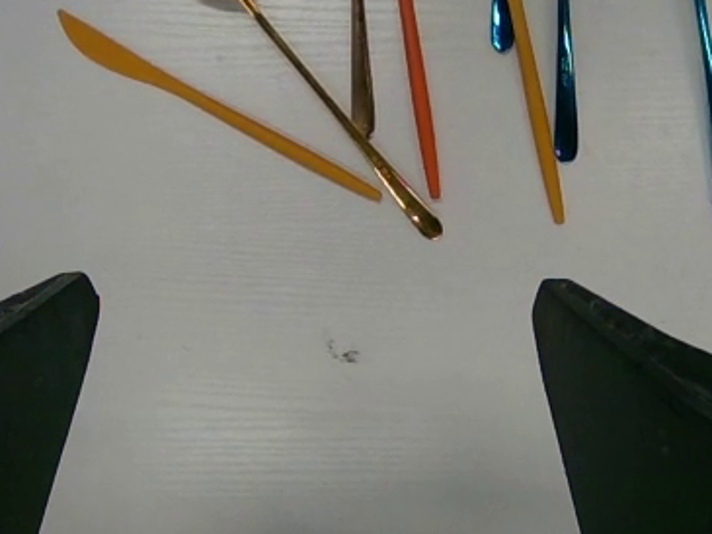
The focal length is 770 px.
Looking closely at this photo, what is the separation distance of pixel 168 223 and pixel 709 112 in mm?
274

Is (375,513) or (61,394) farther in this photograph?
(375,513)

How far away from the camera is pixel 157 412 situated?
0.40 meters

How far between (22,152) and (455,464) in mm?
272

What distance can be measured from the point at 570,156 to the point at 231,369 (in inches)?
7.92

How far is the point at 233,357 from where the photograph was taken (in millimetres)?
392

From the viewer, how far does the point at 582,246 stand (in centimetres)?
38.2

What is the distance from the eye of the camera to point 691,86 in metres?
0.37

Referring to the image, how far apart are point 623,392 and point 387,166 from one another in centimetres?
28.0

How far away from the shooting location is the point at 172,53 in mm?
374

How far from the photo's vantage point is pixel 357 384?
39.3cm

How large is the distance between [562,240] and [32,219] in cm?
26.9

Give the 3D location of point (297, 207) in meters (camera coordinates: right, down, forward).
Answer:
(-0.029, -0.030, 0.382)

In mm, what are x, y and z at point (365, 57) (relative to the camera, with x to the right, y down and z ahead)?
(5, -104, 372)

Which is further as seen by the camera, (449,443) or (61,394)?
(449,443)

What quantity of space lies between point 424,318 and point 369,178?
0.248 ft

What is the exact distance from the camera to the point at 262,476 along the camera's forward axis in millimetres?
400

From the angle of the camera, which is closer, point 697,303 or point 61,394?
point 61,394

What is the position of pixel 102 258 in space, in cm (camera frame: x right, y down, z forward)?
(-13.0, -0.5, 38.8)

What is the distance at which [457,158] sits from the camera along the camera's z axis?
0.38 meters

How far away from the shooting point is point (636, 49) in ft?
1.21
